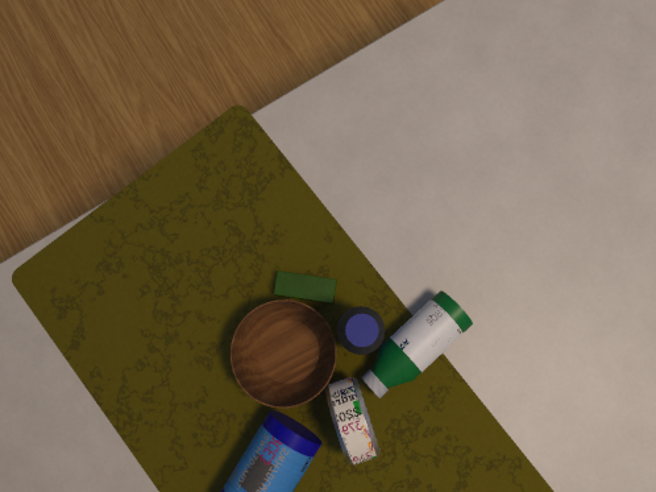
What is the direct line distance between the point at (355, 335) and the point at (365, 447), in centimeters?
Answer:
13.0
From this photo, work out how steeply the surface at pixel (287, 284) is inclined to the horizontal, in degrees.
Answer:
0
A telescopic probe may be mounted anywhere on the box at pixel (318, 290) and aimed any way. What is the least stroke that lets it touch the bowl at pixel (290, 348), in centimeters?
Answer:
1.2
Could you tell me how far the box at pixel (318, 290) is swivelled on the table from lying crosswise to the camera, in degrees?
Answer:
9
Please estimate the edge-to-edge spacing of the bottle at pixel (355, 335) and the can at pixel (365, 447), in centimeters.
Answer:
2.6
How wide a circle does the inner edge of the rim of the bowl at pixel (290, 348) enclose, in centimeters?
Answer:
10.9
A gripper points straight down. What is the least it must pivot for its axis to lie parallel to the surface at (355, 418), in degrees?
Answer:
82
